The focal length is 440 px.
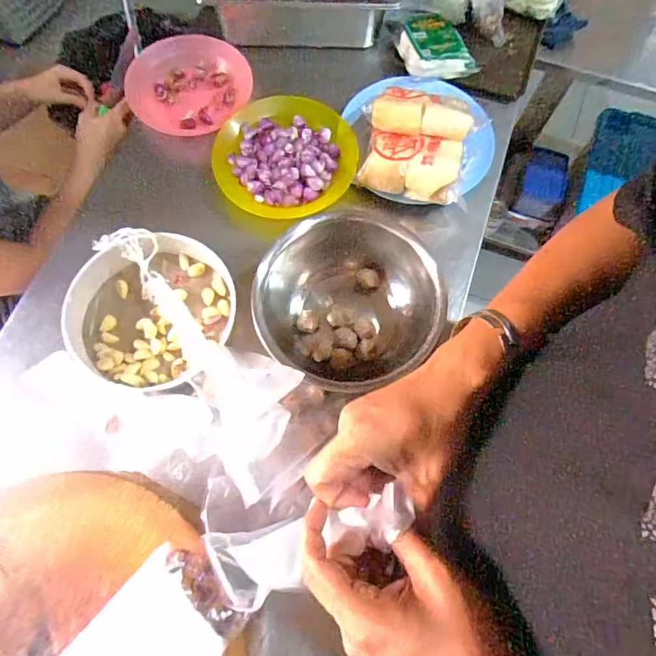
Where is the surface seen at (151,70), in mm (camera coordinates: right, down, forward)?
(-287, -419, 714)

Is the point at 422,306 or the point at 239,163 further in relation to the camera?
the point at 239,163

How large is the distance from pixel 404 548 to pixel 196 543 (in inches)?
10.20

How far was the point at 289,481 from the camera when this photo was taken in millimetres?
488

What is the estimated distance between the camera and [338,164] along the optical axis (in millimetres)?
683

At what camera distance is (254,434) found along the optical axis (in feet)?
1.621

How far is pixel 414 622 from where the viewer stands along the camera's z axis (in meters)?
0.250

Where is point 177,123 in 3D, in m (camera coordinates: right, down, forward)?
(-0.245, -0.335, 0.717)

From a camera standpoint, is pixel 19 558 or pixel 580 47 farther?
pixel 580 47

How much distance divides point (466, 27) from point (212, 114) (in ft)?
1.471

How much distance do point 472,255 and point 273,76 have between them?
1.655ft

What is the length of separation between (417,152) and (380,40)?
27.3 cm

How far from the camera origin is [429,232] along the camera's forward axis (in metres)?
0.675

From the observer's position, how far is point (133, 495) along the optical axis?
0.472 meters

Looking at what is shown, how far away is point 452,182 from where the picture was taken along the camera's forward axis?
61.6 cm

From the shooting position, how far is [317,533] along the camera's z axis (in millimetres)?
286

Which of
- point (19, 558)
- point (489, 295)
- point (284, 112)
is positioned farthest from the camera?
point (489, 295)

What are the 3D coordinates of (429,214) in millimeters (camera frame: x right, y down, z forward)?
(158, -177, 684)

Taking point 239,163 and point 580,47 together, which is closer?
point 239,163

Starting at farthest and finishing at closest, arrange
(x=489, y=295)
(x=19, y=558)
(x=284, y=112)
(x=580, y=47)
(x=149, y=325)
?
(x=489, y=295) > (x=580, y=47) > (x=284, y=112) > (x=149, y=325) > (x=19, y=558)

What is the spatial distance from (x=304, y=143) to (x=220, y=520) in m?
0.541

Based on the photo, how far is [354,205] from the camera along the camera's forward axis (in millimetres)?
669

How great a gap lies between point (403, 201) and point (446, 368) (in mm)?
394
